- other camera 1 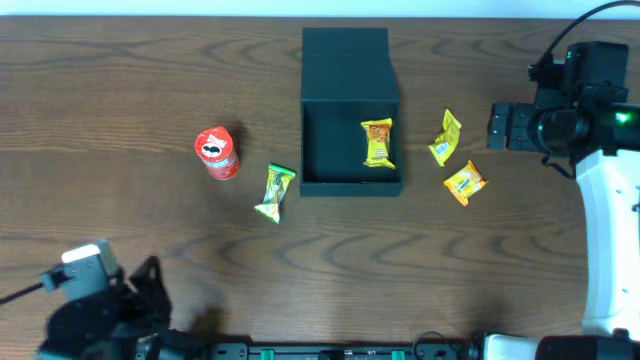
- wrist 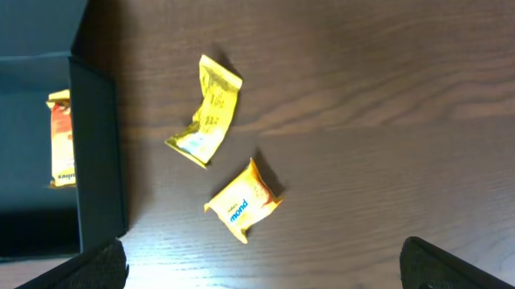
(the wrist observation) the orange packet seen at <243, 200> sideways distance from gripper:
Left 17 millimeters.
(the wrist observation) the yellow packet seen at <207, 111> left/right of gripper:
Left.
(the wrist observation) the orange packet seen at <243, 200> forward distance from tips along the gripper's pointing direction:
183 millimeters.
